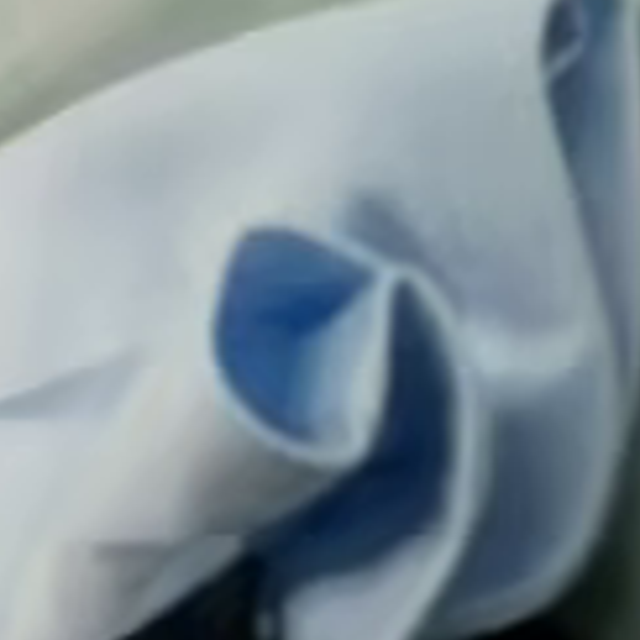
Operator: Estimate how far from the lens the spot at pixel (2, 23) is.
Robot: 20.6 centimeters
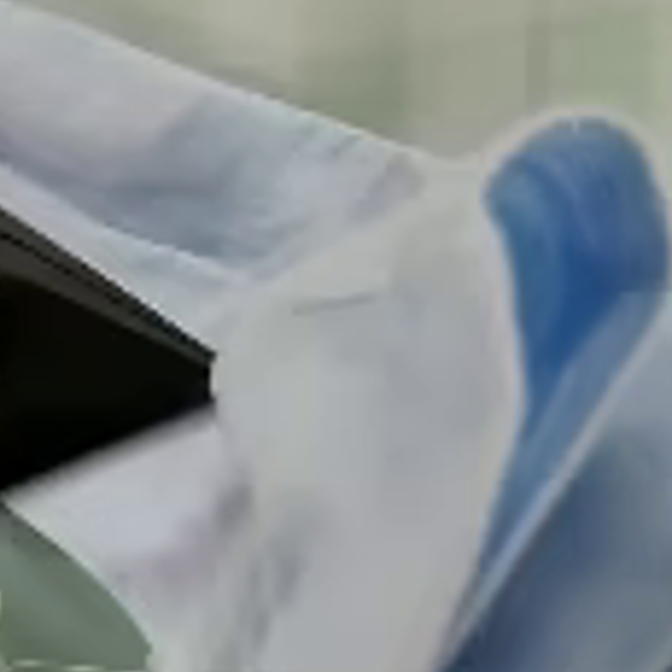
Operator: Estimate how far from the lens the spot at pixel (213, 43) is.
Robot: 48.1 centimeters
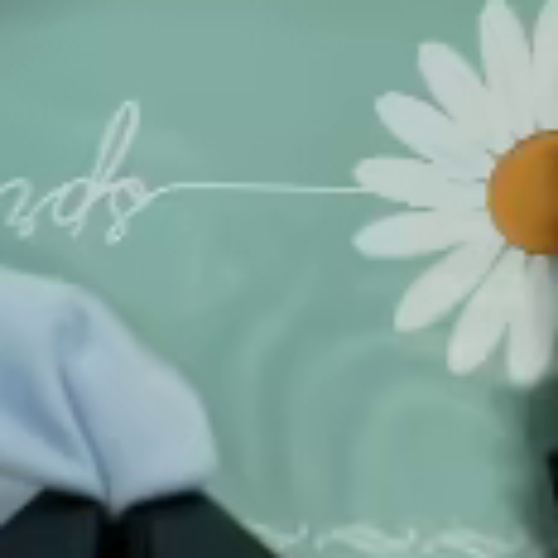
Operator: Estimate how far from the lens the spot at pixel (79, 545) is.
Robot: 14.9 centimeters
